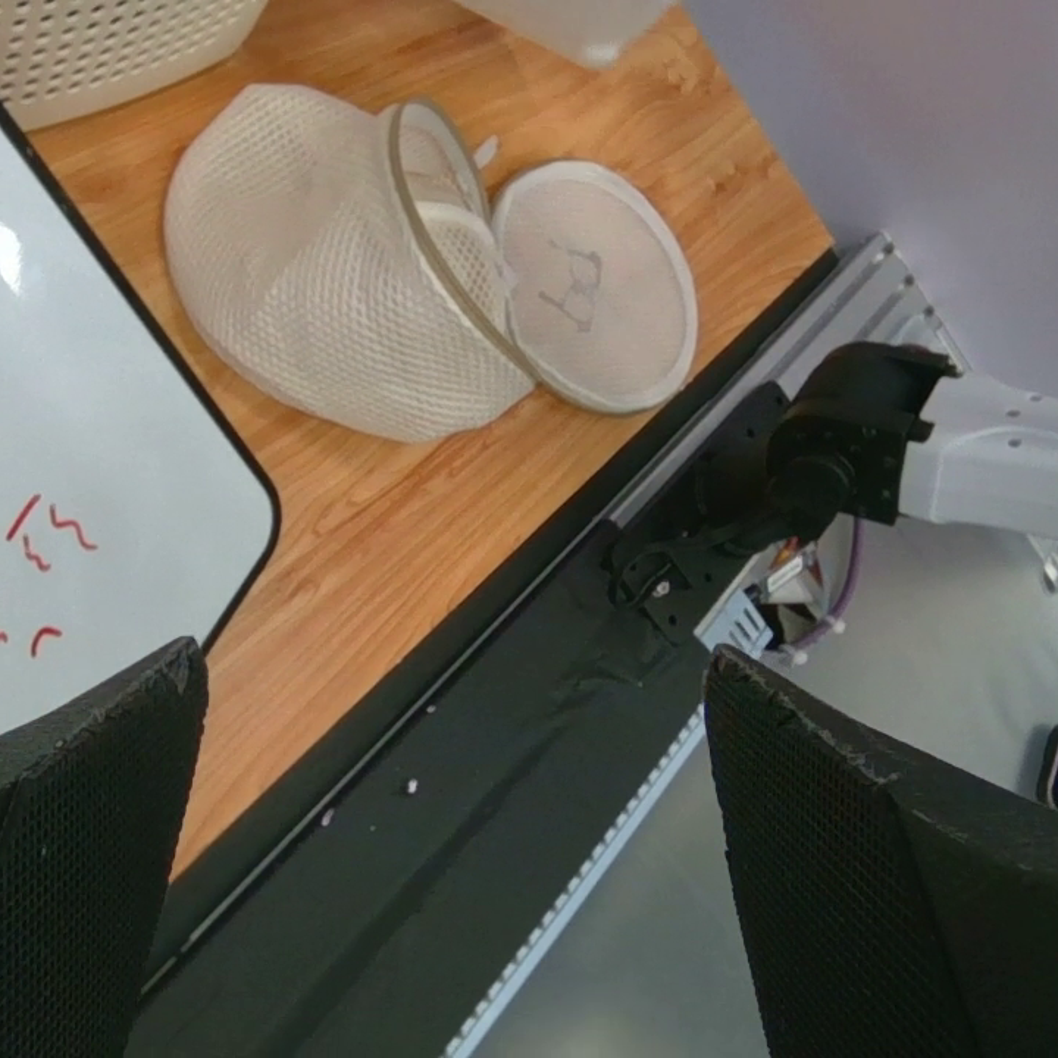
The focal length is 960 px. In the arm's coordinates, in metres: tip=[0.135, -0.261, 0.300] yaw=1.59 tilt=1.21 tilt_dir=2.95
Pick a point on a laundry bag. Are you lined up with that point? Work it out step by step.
Laundry bag: pixel (319, 266)
Spot straight below the gripper: (118, 752)
Error right in the image ≈ 0.047 m
Error up in the image ≈ 0.196 m
Image right, in the arm's axes = (cos(yaw), sin(yaw)) = (cos(1.59), sin(1.59)) = (-0.019, 1.000)
Image up, in the arm's axes = (-sin(yaw), cos(yaw)) = (-1.000, -0.019)
Move = error right · image right + error up · image up = 0.047 · (-0.019, 1.000) + 0.196 · (-1.000, -0.019) = (-0.197, 0.043) m
New position = tip + move = (0.135, -0.261) + (-0.197, 0.043) = (-0.062, -0.218) m
Length of the move = √((-0.197)² + 0.043²) = 0.202 m
Lined up (within 0.02 m)? 0.202 ≥ 0.02, so no
